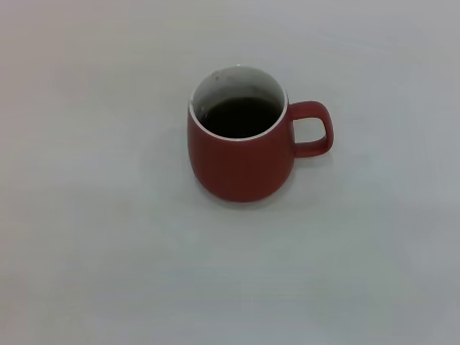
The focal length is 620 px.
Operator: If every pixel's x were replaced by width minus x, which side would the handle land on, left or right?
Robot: left
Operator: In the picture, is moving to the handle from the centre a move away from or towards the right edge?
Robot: towards
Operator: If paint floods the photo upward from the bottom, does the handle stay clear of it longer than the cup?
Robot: yes
